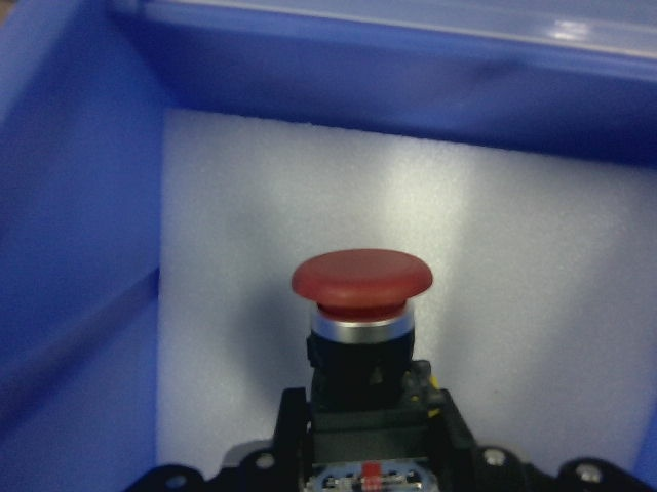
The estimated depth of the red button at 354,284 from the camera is 13 cm.
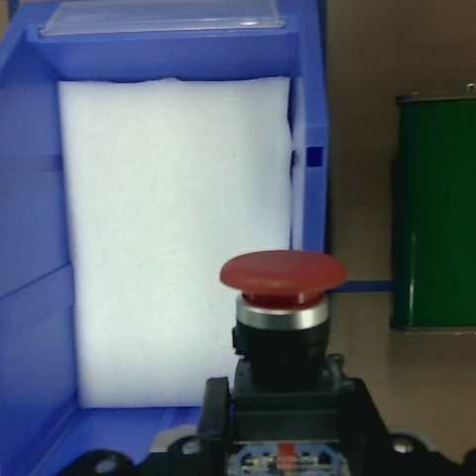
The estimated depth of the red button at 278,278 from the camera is 13 cm.
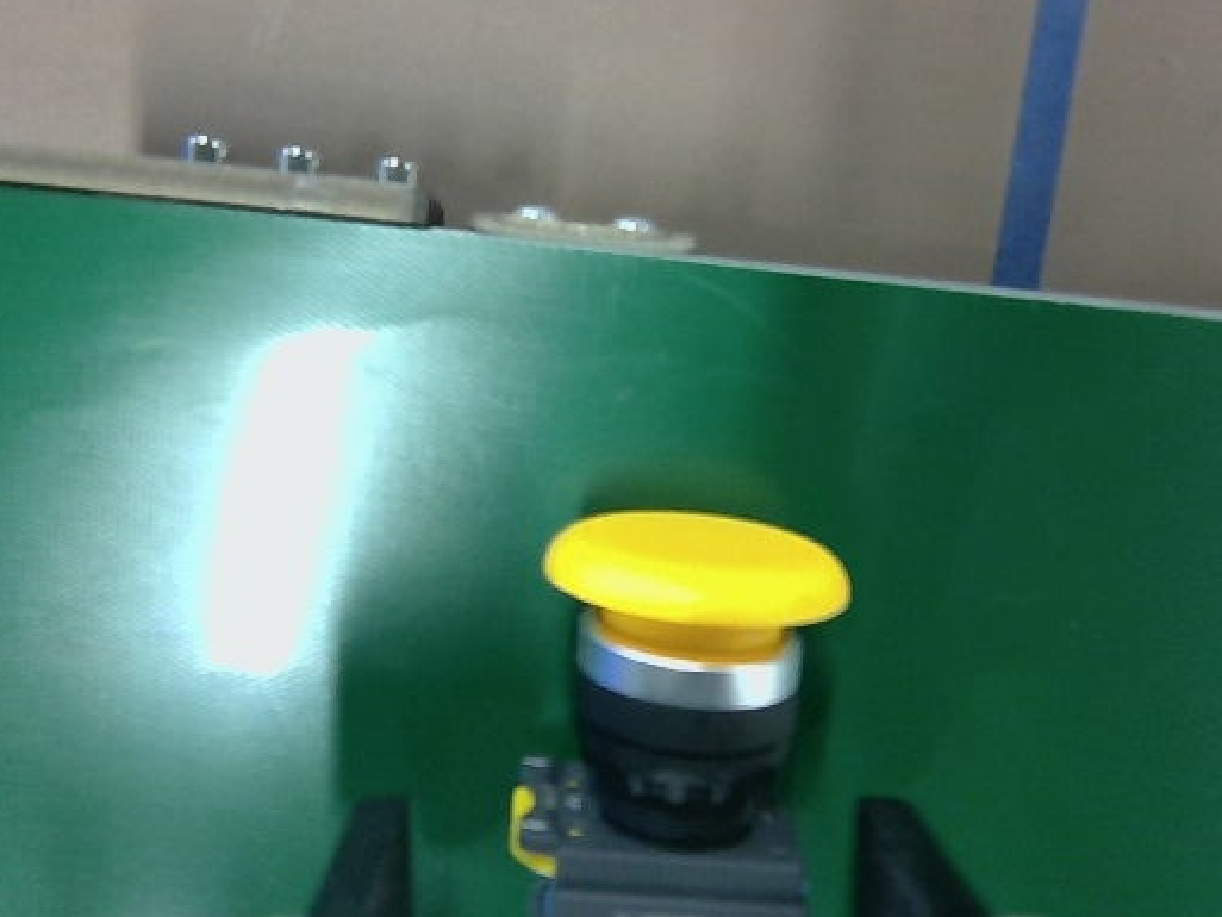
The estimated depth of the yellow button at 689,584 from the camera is 15 cm.
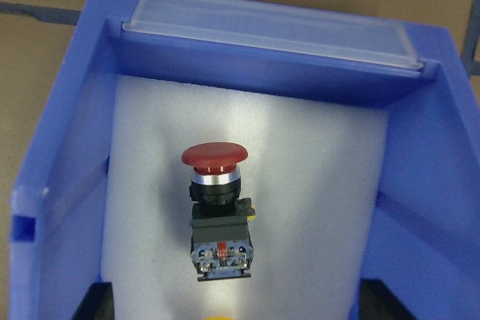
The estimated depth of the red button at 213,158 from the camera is 22 cm.
